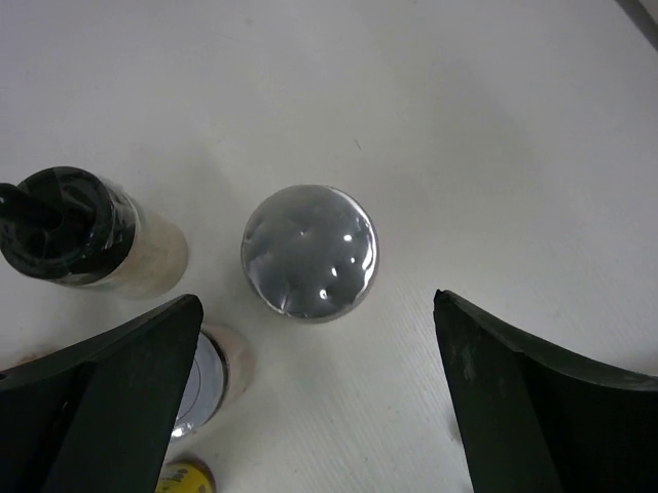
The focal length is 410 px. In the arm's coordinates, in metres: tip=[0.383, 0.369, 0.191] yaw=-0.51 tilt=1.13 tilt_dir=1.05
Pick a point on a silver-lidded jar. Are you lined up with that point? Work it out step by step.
Silver-lidded jar: pixel (309, 240)
Where the gripper would land if lowered vertically: (317, 305)
Gap right in the picture ≈ -0.003 m
Gap up in the picture ≈ 0.026 m
Picture right, in the arm's axes = (cos(yaw), sin(yaw)) = (cos(-0.51), sin(-0.51)) = (0.873, -0.488)
Picture up, in the arm's axes = (-sin(yaw), cos(yaw)) = (0.488, 0.873)
Move = gap right × picture right + gap up × picture up = -0.003 × (0.873, -0.488) + 0.026 × (0.488, 0.873) = (0.010, 0.024) m
Target = tip + move = (0.383, 0.369) + (0.010, 0.024) = (0.393, 0.393) m
Length of the move = √(0.010² + 0.024²) = 0.026 m
Lined up (within 0.02 m)? 0.026 ≥ 0.02, so no
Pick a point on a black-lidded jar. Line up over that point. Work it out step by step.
Black-lidded jar: pixel (110, 243)
Where the gripper would land if lowered vertically: (317, 305)
Gap right in the picture ≈ -0.108 m
Gap up in the picture ≈ 0.038 m
Picture right, in the arm's axes = (cos(yaw), sin(yaw)) = (cos(-0.51), sin(-0.51)) = (0.873, -0.488)
Picture up, in the arm's axes = (-sin(yaw), cos(yaw)) = (0.488, 0.873)
Move = gap right × picture right + gap up × picture up = -0.108 × (0.873, -0.488) + 0.038 × (0.488, 0.873) = (-0.076, 0.086) m
Target = tip + move = (0.383, 0.369) + (-0.076, 0.086) = (0.307, 0.455) m
Length of the move = √((-0.076)² + 0.086²) = 0.115 m
Lined up before moving (within 0.02 m)? 0.115 ≥ 0.02, so no
